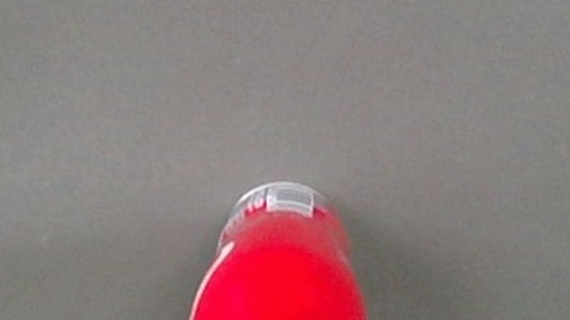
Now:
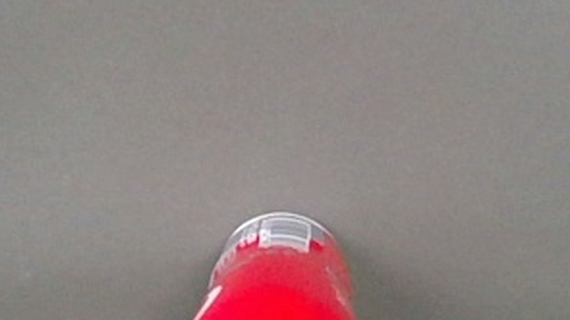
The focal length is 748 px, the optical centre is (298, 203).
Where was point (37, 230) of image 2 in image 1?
[51, 197]
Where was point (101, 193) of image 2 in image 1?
[109, 160]
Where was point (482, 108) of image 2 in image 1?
[468, 65]
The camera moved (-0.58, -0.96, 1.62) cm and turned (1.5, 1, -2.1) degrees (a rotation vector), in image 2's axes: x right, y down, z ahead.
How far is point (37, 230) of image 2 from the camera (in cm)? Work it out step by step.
Same point in image 1: (51, 197)
Lens distortion: small
With the camera's turn undone = (51, 197) rotated by (-1.5, -1, 2.1) degrees = (36, 207)
Disparity in y = 207 - 230 = -23 px
Pixels from centre = 207 - 203 = 4 px
Depth = (focal length * move down - pixels from centre * move ahead) / disparity = (748 * (-0.96) - 4 * 1.62) / (-23) = (-718.08 - 6.48) / (-23) = -724.56 / (-23) = 31.5 cm
